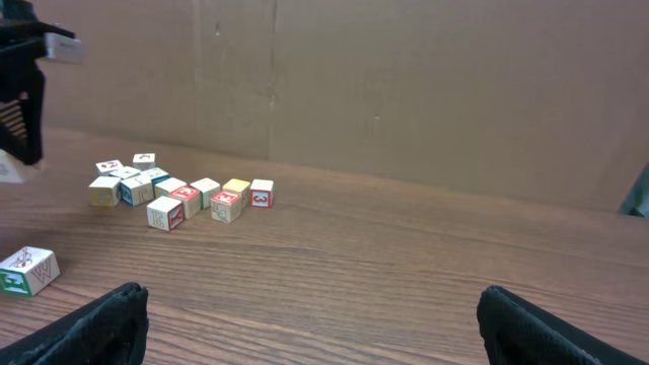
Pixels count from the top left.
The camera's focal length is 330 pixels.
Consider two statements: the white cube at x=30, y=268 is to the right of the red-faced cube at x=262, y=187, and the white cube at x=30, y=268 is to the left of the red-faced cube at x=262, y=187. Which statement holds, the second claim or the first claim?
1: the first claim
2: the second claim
2
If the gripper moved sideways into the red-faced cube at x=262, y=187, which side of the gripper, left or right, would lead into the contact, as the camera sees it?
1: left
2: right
1
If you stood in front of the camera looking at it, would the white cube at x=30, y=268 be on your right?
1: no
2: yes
2
